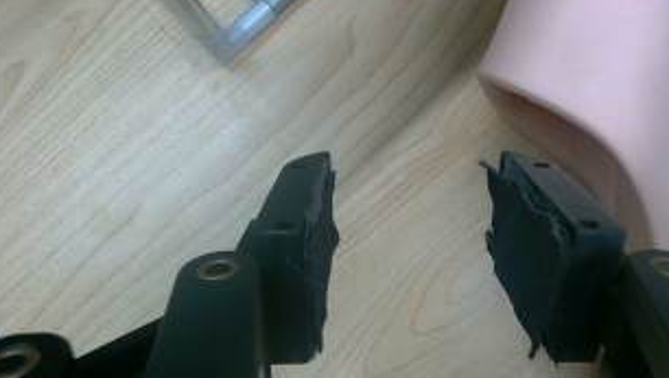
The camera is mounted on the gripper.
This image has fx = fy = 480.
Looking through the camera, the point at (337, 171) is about 22.4 cm away.
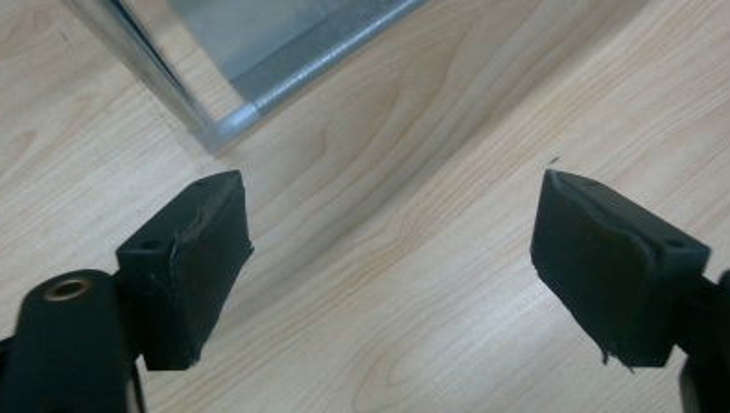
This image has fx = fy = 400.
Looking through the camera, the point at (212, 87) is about 22.8 cm away.
